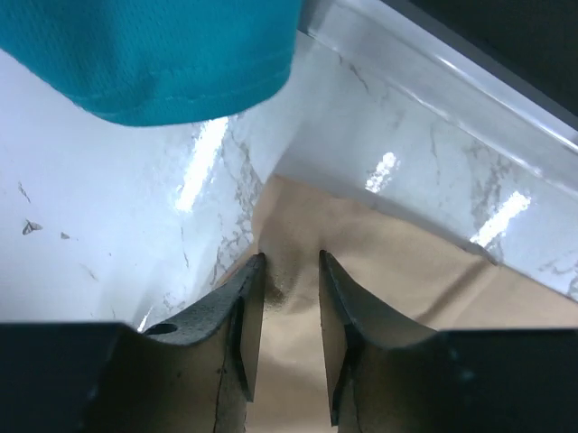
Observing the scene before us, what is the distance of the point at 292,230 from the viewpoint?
146 millimetres

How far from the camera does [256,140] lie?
132mm

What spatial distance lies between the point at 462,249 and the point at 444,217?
0.059 feet

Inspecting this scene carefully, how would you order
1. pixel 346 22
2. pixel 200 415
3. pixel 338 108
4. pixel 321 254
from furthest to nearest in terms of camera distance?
pixel 321 254 > pixel 338 108 > pixel 346 22 > pixel 200 415

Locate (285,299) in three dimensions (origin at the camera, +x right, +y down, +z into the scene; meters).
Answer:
(-0.004, 0.037, 0.160)

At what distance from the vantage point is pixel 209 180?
142 mm

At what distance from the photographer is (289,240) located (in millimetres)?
148

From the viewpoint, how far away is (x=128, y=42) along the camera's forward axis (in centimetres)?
7.8

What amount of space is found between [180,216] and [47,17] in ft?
0.307

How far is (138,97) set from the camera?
3.46 inches

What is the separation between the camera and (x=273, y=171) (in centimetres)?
13.8

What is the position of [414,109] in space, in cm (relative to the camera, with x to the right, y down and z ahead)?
(4.2, -3.8, 12.3)

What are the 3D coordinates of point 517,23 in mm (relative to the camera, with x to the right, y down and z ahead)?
(51, -45, 80)

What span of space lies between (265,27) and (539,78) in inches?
2.62

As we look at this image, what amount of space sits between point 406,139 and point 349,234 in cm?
4.3

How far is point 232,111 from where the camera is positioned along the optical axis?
0.098 metres

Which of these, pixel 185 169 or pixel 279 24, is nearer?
pixel 279 24

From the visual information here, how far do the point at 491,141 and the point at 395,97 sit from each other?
0.113ft

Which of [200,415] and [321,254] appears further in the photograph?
[321,254]

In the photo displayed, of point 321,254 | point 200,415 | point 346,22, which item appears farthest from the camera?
point 321,254

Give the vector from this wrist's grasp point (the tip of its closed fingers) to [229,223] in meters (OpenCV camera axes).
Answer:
(-0.026, -0.016, 0.001)

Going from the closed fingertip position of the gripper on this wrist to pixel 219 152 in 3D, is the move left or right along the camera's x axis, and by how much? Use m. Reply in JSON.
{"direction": "left", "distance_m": 0.027}

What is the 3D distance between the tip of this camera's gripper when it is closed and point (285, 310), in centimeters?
2.8

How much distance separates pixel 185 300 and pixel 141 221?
0.046 meters

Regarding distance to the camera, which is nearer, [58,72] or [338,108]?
[58,72]

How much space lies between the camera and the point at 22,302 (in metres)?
0.181

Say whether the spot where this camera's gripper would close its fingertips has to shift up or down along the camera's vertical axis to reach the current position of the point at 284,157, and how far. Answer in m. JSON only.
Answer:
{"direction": "up", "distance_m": 0.042}
